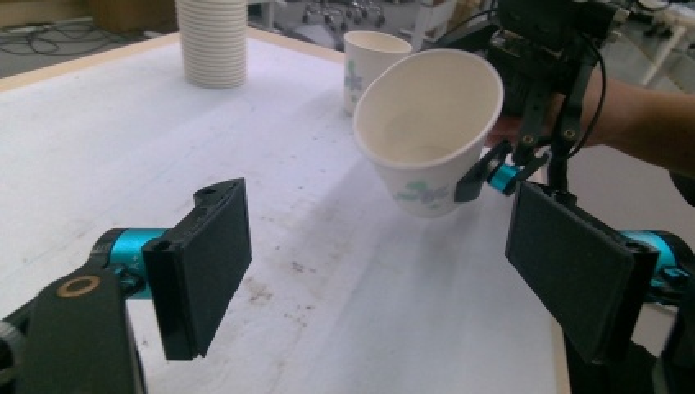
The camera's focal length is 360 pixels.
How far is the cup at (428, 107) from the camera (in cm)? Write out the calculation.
True span ≈ 9.6 cm
Opposite edges: (390, 190), (456, 49)
Span in the image = √((456 - 390)² + (190 - 49)²) = 156 px
Depth = focal length × true span / span in the image = 360 × 9.6 / 156 = 22.2 cm
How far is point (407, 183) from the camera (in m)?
0.199
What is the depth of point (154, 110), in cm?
35.2
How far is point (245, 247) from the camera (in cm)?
9.8
